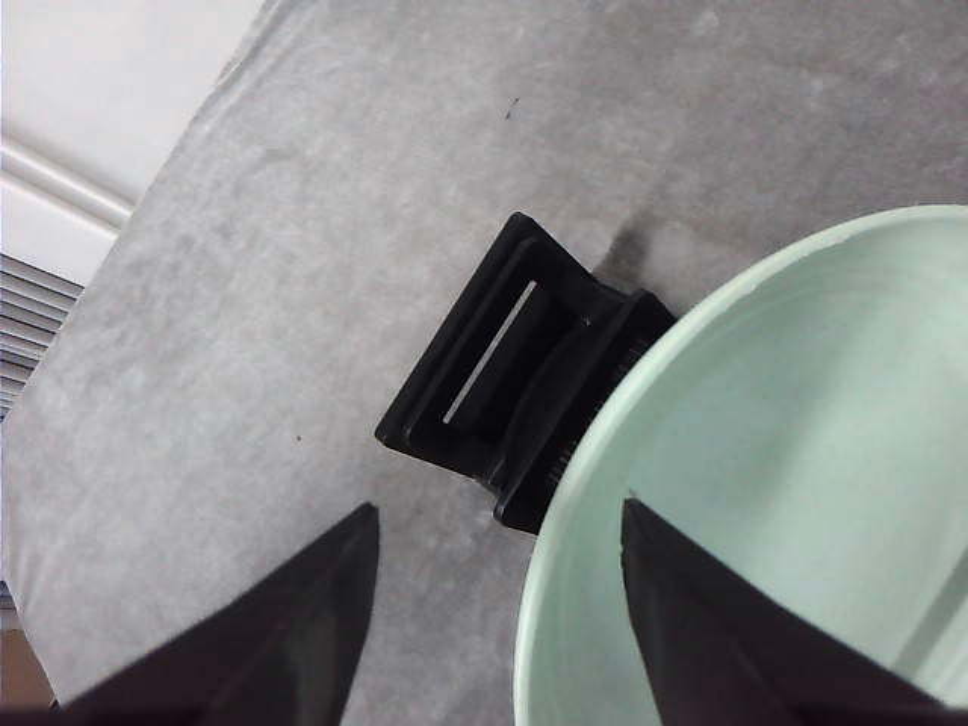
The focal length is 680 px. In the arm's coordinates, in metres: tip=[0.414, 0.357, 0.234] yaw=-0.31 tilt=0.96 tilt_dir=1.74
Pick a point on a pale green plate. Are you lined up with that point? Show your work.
Pale green plate: at (791, 424)
Going straight down, the gripper lands at: (558, 543)
Error right in the image: about 0.038 m
Error up in the image: about 0.039 m
Image right, in the arm's axes = (cos(yaw), sin(yaw)) = (cos(-0.31), sin(-0.31)) = (0.952, -0.305)
Image up, in the arm's axes = (-sin(yaw), cos(yaw)) = (0.305, 0.952)
Move = error right * image right + error up * image up = 0.038 * (0.952, -0.305) + 0.039 * (0.305, 0.952) = (0.048, 0.026) m
Goal = tip + move = (0.414, 0.357) + (0.048, 0.026) = (0.462, 0.383) m
Length of the move = sqrt(0.048^2 + 0.026^2) = 0.055 m
Lined up (within 0.02 m)? 0.055 >= 0.02, so no
